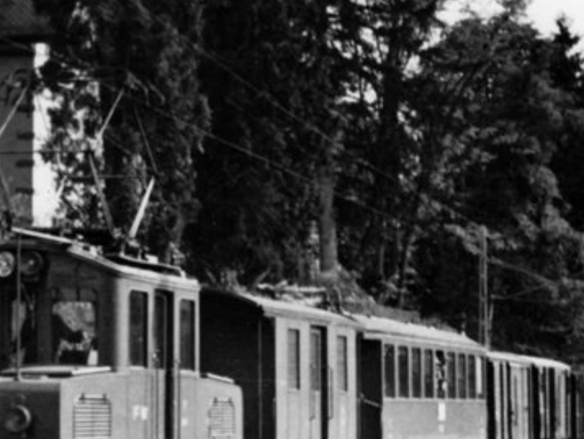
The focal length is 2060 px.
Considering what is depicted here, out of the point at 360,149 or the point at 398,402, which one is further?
the point at 360,149

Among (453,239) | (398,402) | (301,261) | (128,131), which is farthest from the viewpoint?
(453,239)

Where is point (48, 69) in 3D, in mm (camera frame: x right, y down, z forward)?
(-5467, -3362, 46006)

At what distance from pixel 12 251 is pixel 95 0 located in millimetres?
24137

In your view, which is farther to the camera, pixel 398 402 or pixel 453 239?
pixel 453 239

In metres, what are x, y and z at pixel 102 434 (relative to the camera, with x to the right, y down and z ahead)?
(-1.99, 2.25, 21.51)

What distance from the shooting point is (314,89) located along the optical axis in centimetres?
5418

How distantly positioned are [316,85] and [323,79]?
0.30m

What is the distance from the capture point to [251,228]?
52.9m

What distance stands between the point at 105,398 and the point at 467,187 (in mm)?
52386

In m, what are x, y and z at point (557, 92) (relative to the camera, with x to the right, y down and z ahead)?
(8.89, -4.26, 69.85)

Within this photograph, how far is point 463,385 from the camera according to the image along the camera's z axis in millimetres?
42169

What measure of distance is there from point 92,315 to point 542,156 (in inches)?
2012

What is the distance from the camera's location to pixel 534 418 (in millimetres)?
52458

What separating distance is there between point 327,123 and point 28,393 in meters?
34.3

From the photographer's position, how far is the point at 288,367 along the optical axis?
28428 mm

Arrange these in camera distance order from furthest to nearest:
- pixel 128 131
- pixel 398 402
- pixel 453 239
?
pixel 453 239
pixel 128 131
pixel 398 402

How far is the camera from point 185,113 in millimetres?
46830

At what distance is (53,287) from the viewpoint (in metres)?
22.0

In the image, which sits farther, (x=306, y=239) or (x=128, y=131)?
(x=306, y=239)

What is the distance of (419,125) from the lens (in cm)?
6281

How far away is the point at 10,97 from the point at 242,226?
678cm

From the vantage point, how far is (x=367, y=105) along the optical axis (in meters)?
61.2
